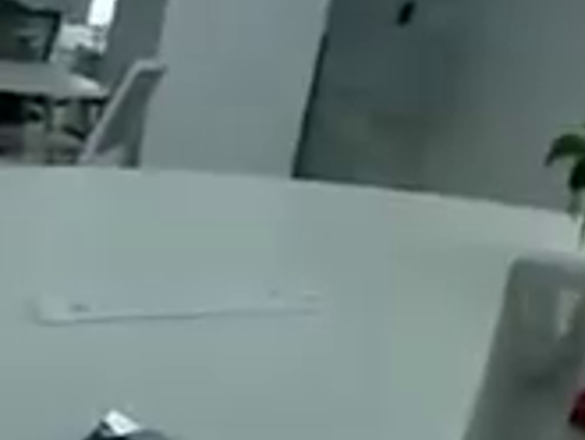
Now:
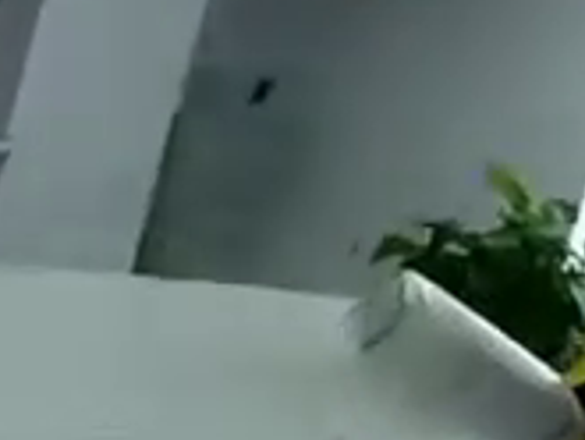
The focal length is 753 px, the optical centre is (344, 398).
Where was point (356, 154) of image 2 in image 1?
[508, 72]
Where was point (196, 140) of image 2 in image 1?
[344, 62]
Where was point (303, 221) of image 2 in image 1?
[456, 140]
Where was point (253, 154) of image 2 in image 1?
[403, 74]
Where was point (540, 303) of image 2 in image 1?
out of view
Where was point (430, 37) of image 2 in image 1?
out of view
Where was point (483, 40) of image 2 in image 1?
out of view
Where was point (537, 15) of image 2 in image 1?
out of view
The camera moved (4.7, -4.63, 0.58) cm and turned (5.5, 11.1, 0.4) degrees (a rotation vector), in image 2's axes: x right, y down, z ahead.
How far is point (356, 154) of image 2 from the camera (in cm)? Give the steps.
In image 1: (508, 72)
Lens distortion: too large to triangulate
Estimated depth ≈ 319.8 cm
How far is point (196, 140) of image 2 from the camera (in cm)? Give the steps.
In image 1: (344, 62)
Lens distortion: too large to triangulate
Estimated depth ≈ 388.1 cm
